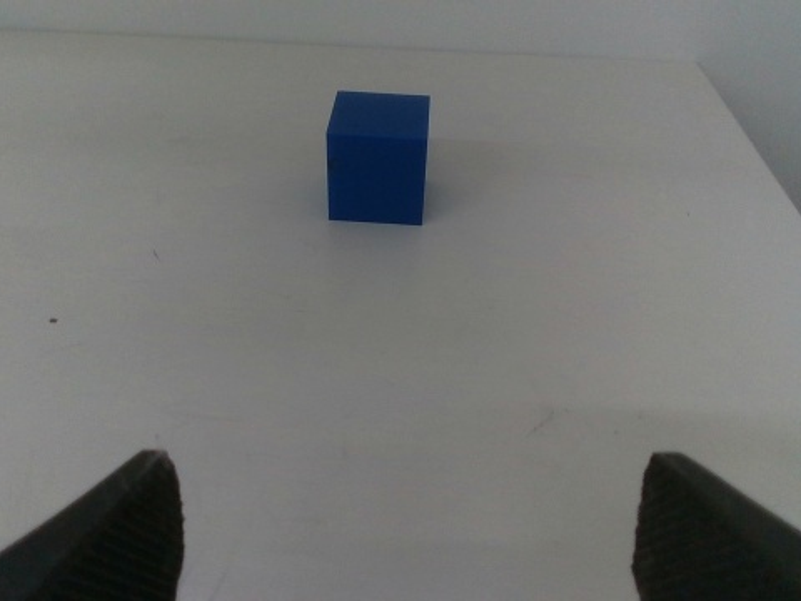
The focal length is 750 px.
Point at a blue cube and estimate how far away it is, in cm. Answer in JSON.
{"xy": [377, 154], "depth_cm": 38.4}
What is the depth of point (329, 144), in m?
0.382
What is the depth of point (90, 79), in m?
0.553
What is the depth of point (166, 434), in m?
0.295
